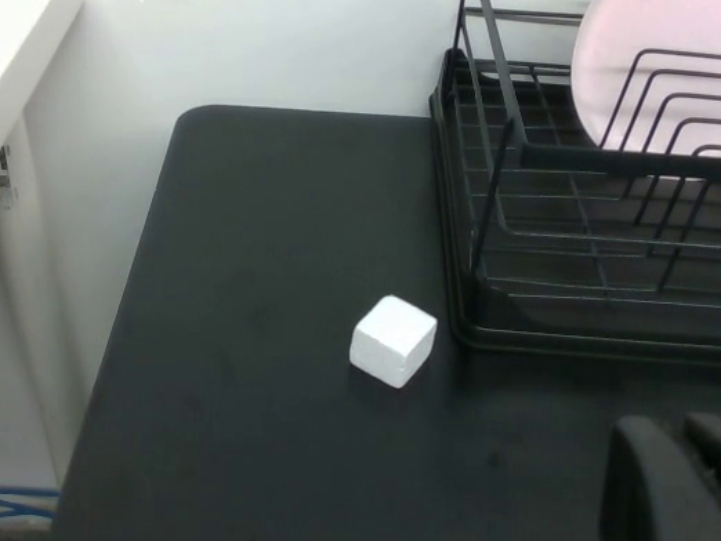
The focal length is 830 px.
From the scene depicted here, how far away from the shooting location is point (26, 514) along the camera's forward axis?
43.08 inches

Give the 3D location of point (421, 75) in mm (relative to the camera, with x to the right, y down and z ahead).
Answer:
(52, -166, 710)

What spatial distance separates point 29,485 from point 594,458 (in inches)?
32.16

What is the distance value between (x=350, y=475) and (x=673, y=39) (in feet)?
1.226

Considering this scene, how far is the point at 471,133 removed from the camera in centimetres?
66.5

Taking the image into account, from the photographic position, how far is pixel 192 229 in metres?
0.586

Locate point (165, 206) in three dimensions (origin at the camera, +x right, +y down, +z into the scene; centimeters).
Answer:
(-14.2, -4.7, 60.3)

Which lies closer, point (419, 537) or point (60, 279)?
point (419, 537)

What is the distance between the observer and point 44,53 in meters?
0.570

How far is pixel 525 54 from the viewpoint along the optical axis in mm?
722

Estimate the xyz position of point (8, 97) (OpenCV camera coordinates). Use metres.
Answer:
(-0.215, -0.106, 0.512)

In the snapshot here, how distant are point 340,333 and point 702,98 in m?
0.310

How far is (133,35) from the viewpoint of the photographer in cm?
66.6

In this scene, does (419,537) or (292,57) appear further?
(292,57)

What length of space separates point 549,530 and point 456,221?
225 mm

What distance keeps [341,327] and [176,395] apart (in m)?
0.111

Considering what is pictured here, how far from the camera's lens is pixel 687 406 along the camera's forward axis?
0.495 metres

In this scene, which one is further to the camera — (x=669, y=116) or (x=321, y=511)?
(x=669, y=116)

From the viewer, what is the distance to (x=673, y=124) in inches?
24.06

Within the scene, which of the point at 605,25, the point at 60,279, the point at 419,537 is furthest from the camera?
the point at 60,279

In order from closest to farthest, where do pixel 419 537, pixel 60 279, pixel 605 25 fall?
1. pixel 419 537
2. pixel 605 25
3. pixel 60 279

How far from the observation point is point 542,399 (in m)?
0.491

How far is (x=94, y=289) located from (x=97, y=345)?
8.5 cm
